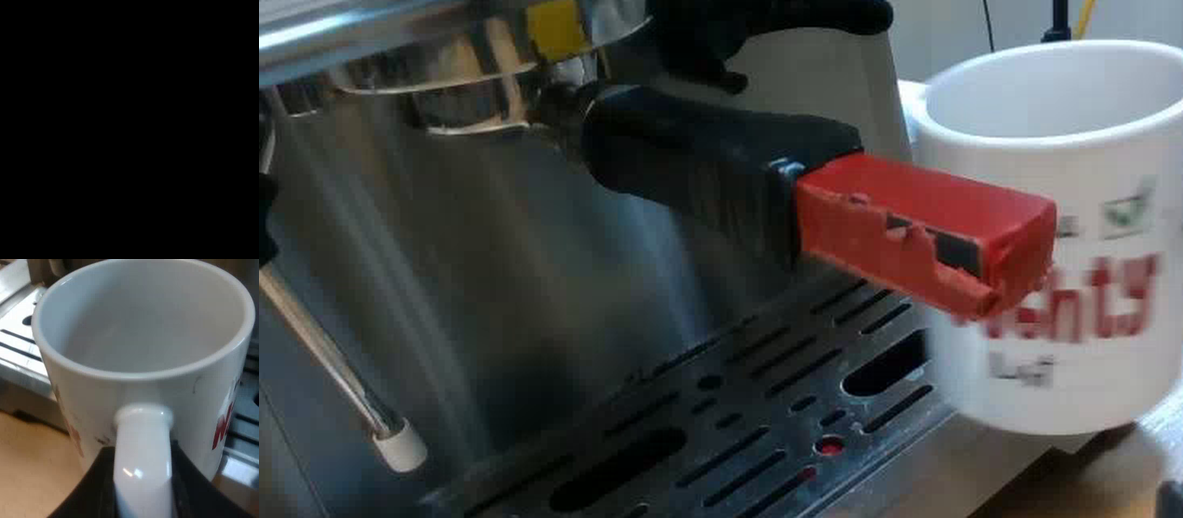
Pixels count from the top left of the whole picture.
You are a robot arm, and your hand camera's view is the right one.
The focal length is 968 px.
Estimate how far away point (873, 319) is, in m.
0.411
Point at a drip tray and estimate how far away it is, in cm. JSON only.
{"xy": [694, 502], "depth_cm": 32.4}
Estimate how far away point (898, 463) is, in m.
0.329
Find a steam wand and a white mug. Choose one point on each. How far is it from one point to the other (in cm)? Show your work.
Steam wand: pixel (339, 376), depth ≈ 30.5 cm
White mug: pixel (1133, 368), depth ≈ 30.7 cm
Offset across the image ≈ 24.8 cm
Depth offset = 30.7 - 30.5 = 0.2 cm
Distance = √(offset across the image² + depth offset²) = √(24.8² + 0.2²) = 24.8 cm
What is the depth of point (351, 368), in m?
0.309
